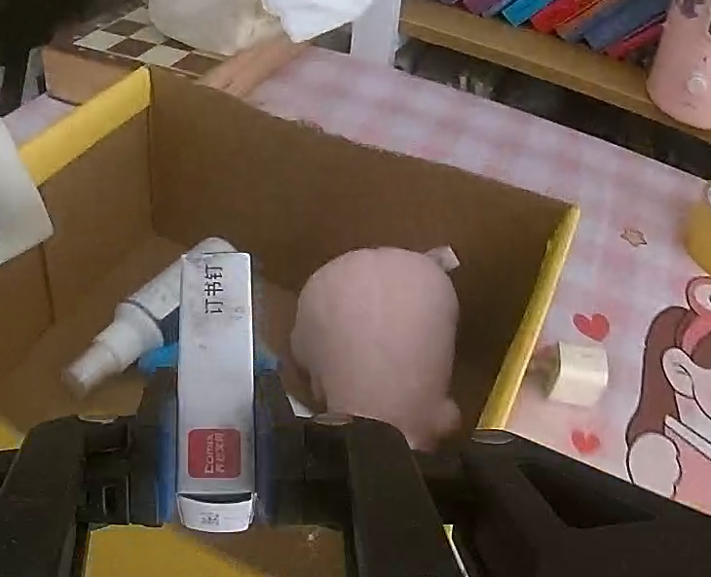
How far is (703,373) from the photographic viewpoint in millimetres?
415

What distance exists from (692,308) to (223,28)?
0.389m

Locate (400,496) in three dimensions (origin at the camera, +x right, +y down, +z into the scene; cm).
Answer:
(0.6, 2.4, 8.1)

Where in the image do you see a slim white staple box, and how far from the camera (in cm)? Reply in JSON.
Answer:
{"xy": [217, 384], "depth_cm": 13.0}

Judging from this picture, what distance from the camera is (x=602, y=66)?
2.068ft

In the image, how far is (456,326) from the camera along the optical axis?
13.10 inches

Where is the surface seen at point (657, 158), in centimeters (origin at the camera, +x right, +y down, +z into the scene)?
(29.3, -11.5, 64.5)

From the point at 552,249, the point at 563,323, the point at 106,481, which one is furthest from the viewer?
the point at 563,323

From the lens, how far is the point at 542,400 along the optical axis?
1.268 feet

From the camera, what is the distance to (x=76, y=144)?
12.91 inches

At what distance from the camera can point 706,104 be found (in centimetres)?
55.3

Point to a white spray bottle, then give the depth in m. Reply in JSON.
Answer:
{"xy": [137, 326], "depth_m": 0.347}

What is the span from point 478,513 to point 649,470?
31.7 cm

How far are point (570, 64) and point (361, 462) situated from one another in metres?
0.609

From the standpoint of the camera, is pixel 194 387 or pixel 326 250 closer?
pixel 194 387

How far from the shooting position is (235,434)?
12.5cm

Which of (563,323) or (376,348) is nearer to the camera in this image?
(376,348)

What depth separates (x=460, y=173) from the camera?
32.8 cm

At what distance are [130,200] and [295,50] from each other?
303 millimetres

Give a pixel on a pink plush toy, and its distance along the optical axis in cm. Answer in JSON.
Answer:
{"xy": [376, 336], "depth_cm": 31.1}
